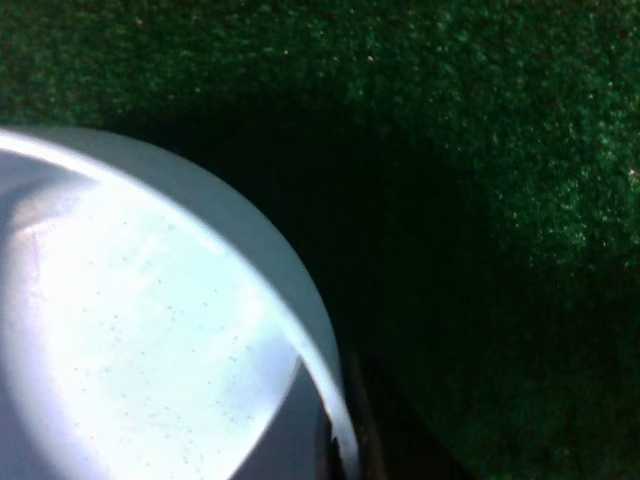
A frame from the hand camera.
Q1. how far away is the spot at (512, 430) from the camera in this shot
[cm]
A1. roughly 14.7 cm

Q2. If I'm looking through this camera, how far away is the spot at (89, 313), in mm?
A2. roughly 142 mm

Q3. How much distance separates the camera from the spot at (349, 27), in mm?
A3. roughly 127 mm

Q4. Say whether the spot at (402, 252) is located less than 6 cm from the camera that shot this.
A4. no

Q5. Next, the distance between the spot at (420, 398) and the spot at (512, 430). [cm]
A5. roughly 2.3 cm

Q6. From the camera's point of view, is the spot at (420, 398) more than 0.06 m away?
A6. yes

